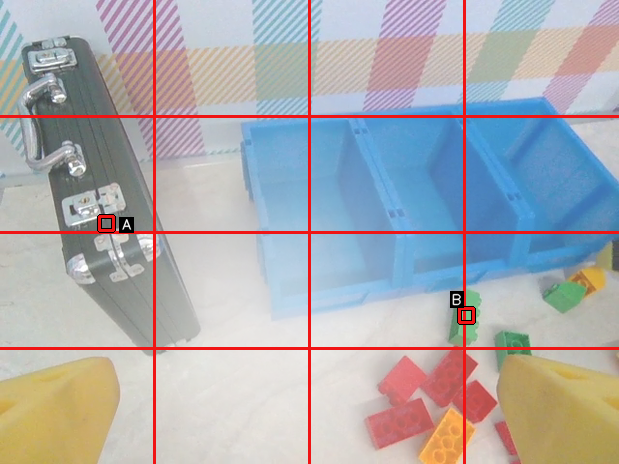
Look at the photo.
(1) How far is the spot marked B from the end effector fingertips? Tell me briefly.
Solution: Close to 41.1 centimeters.
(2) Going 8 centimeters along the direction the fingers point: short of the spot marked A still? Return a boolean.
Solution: true
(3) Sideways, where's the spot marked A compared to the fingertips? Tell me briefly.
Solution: 14.0 centimeters to the left, approximately.
